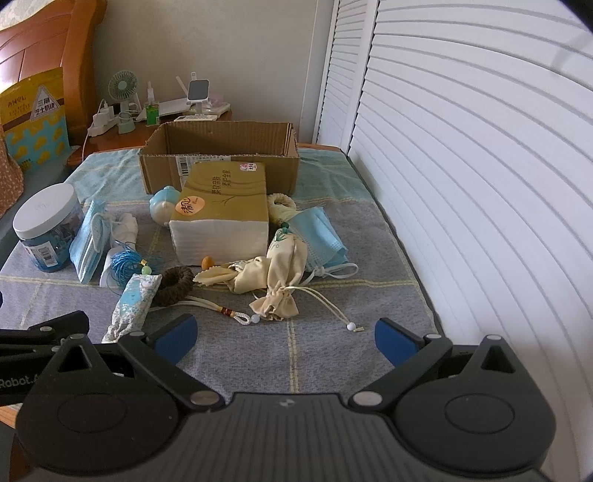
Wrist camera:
The estimated depth of the spot at <121, 95> from the camera is 650 millimetres.
From the lens, the spot at <431, 142> is about 276 millimetres away.
Looking through the camera, the spot at <302, 150> is about 518 millimetres away.
The depth of the spot at <134, 258> is 236 millimetres.
The spot at <151, 55> has a depth from the camera of 735 millimetres.
